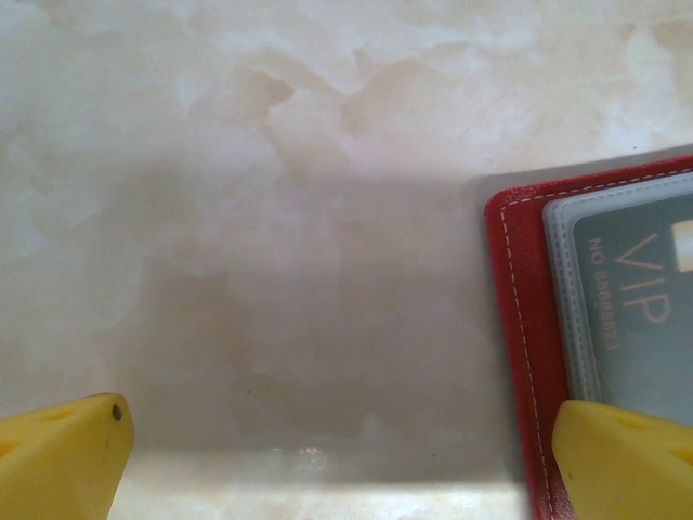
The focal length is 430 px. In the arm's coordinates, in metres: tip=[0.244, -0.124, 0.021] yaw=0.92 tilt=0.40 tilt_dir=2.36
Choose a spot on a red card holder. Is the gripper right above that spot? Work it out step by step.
Red card holder: pixel (521, 264)
Spot straight below the gripper: (340, 400)
Gap right in the image ≈ 0.041 m
Gap up in the image ≈ 0.034 m
Image right, in the arm's axes = (cos(yaw), sin(yaw)) = (cos(0.92), sin(0.92)) = (0.606, 0.796)
Image up, in the arm's axes = (-sin(yaw), cos(yaw)) = (-0.796, 0.606)
Move = gap right × image right + gap up × image up = 0.041 × (0.606, 0.796) + 0.034 × (-0.796, 0.606) = (-0.002, 0.053) m
Target = tip + move = (0.244, -0.124) + (-0.002, 0.053) = (0.242, -0.071) m
Length of the move = √((-0.002)² + 0.053²) = 0.053 m
Lined up (within 0.02 m)? 0.053 ≥ 0.02, so no
